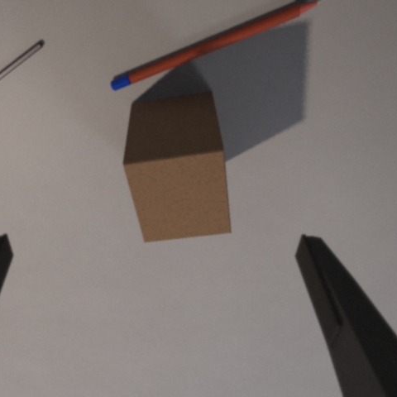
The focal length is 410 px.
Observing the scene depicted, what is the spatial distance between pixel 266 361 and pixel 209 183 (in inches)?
14.63

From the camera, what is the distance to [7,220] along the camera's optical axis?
36.9 cm

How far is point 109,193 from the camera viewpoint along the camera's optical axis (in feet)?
1.168

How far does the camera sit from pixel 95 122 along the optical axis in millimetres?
312

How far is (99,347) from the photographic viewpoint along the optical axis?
1.676 ft

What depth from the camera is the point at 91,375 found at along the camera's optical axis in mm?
554

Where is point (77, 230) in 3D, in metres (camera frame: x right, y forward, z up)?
(-0.116, 0.382, -0.030)

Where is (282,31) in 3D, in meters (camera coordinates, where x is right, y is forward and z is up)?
(0.055, 0.281, 0.110)

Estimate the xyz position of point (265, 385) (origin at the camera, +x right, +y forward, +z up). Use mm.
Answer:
(92, 586, -260)

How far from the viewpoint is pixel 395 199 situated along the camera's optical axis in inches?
14.99

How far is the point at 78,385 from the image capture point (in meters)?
0.571

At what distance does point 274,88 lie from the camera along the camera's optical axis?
306mm

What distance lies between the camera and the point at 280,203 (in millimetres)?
376
